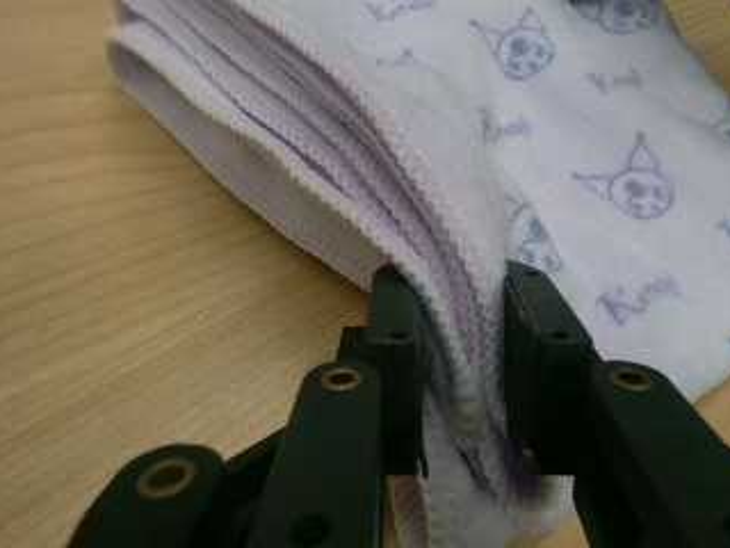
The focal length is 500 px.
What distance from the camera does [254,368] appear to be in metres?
0.116

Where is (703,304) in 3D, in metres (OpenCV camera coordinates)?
(0.089, 0.008, 0.123)

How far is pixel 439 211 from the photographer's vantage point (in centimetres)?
9.0

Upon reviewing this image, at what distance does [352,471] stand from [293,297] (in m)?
0.077

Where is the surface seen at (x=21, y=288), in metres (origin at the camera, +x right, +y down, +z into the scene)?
(-0.077, 0.003, 0.116)

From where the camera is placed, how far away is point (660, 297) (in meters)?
0.120

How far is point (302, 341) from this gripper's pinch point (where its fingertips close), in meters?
0.037

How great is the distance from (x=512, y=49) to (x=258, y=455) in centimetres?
14.6

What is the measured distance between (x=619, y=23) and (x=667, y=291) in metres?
0.109

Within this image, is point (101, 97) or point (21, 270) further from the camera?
point (101, 97)

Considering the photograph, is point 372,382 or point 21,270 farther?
point 21,270

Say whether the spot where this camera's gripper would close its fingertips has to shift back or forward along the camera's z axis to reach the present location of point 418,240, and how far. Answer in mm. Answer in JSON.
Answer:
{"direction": "back", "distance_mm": 18}

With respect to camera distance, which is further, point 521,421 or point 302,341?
point 302,341

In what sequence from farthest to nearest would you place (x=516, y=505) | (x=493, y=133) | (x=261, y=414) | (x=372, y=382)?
1. (x=493, y=133)
2. (x=261, y=414)
3. (x=516, y=505)
4. (x=372, y=382)

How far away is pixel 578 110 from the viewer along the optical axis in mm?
149

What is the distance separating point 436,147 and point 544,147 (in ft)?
0.185

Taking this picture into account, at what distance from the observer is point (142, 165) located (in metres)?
0.140

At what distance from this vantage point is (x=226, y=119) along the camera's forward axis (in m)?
0.102

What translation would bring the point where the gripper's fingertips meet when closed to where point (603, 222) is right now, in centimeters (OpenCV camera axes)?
(4.5, -2.0, 1.6)

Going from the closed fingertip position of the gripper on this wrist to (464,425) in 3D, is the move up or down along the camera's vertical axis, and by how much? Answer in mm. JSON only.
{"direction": "down", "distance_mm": 21}

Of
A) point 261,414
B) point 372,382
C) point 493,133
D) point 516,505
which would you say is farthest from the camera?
point 493,133

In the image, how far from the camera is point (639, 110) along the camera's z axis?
5.99 inches

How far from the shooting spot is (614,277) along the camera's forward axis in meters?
0.120

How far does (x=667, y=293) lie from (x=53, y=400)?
144 millimetres

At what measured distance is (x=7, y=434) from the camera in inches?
3.95

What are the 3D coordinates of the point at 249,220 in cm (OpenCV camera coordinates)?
(-3.0, -1.4, 13.5)

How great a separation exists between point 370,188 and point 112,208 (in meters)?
0.074
